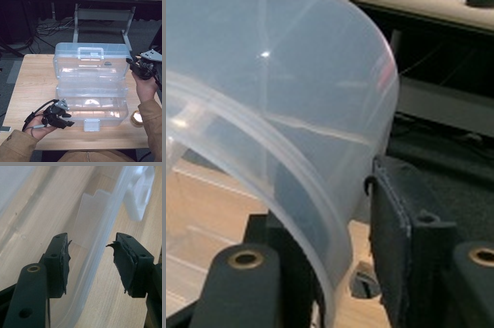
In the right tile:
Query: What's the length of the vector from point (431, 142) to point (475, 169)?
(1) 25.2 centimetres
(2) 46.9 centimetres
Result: (1)
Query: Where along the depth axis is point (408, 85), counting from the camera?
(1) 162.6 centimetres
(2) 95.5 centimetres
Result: (1)
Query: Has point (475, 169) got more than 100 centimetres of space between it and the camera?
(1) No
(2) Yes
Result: (2)
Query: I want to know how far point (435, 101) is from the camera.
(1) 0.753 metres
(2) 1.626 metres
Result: (2)
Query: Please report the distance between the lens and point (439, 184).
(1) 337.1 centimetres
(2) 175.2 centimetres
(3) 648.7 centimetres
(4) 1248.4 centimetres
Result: (2)
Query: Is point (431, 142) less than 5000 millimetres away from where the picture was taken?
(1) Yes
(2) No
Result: (1)
